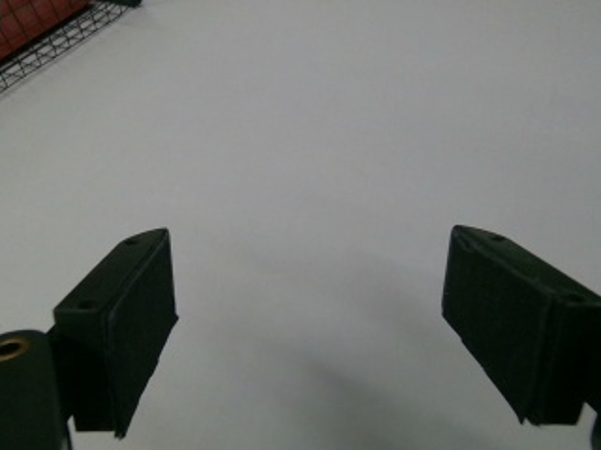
Input: I'm trying to figure out if the spot at <600, 186> or the spot at <461, 360> is closer to the camera. Which?
Output: The spot at <461, 360>.
Input: Am I right that the spot at <278, 364> is closer to the camera than the spot at <282, 184>, or not? True or false?
Output: True.
Input: Which is nearest the camera out of the spot at <588, 244> and the spot at <269, 362>?
Output: The spot at <269, 362>.
Input: If you measured straight from the spot at <278, 364> to the spot at <282, 184> with a ruler, what would you get? A rough figure will do. Don't use digits.
Output: Eighty-five millimetres.
Input: Find the depth of the spot at <333, 179>. A rough figure will do. Don't use digits.
Output: One hundred ninety-five millimetres.
